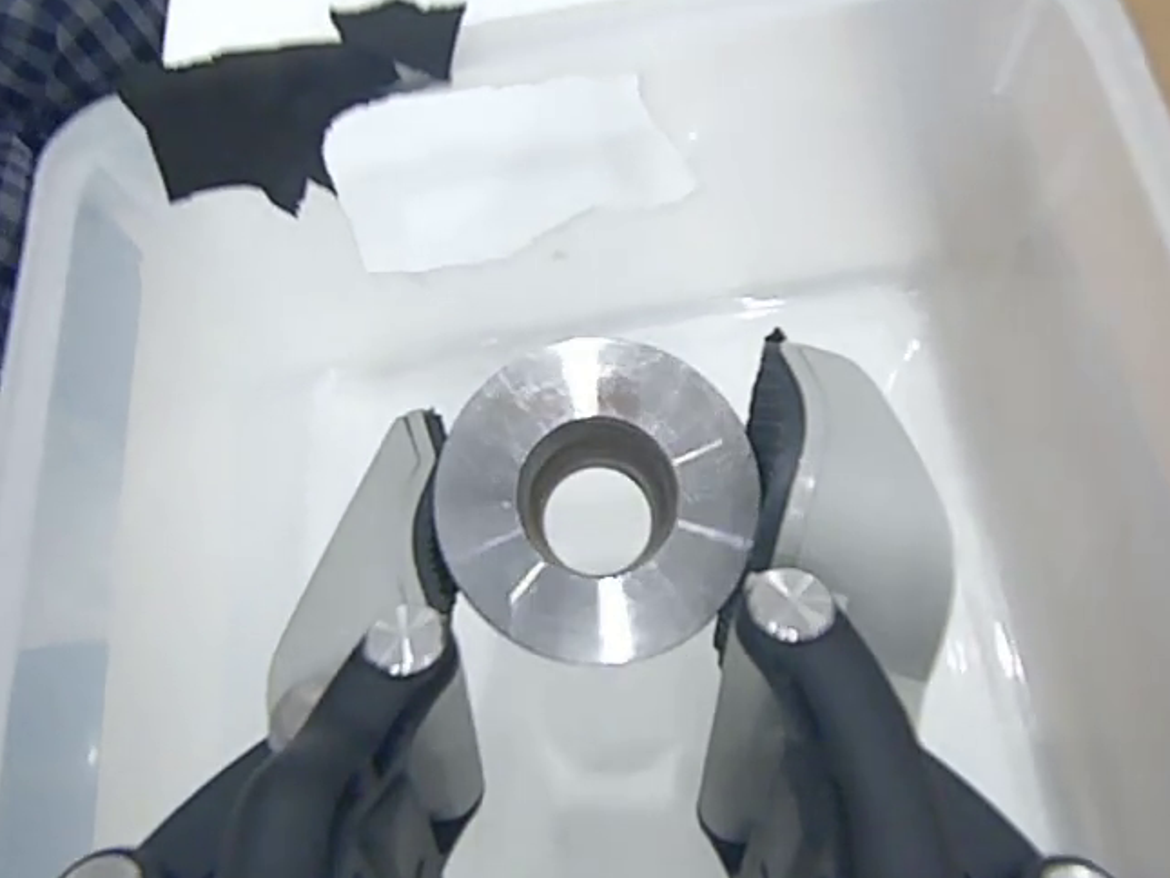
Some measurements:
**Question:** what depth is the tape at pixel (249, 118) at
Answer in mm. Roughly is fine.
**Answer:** 165 millimeters

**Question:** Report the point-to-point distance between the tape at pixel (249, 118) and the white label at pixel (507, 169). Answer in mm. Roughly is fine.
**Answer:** 50 millimeters

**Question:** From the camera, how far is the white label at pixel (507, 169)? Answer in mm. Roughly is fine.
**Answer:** 183 millimeters

